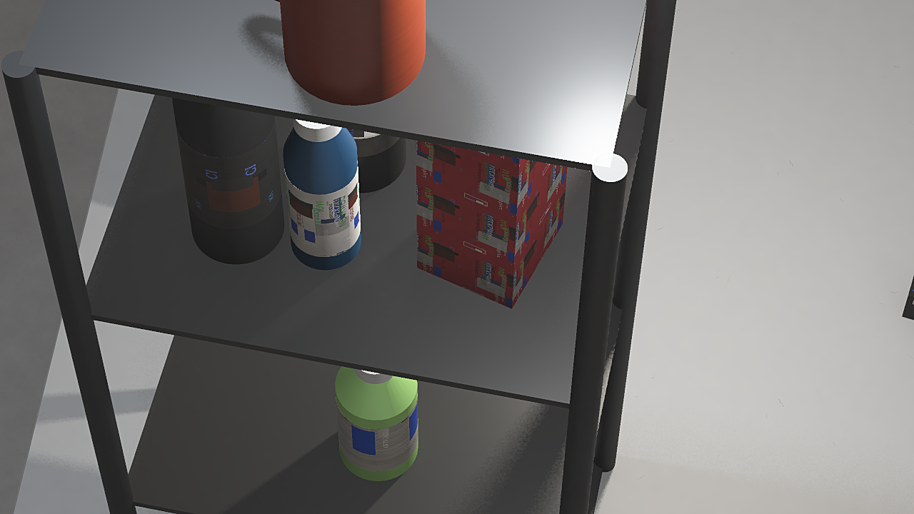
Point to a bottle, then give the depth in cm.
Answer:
(322,194), 143.3 cm

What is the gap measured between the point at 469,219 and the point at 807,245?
0.764m

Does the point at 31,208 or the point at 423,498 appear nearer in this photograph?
the point at 423,498

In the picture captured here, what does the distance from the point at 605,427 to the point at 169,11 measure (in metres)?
0.748

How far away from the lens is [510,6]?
130.2 cm

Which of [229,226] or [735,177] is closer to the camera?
[229,226]

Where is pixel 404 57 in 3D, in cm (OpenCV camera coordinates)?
(-2.8, -10.6, 124.7)

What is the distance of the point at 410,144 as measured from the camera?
1.559m

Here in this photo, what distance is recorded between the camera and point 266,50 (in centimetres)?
128.3

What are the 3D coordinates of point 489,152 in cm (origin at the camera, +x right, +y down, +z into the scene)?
(1.7, -5.6, 125.2)

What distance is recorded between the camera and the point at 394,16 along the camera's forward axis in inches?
47.72

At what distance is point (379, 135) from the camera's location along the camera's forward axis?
4.887ft

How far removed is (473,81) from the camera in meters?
1.272

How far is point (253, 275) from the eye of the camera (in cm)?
149.9

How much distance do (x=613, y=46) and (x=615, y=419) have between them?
685 mm

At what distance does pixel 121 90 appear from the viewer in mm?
2221

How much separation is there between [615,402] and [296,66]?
2.336 feet

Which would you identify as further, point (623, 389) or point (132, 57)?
point (623, 389)
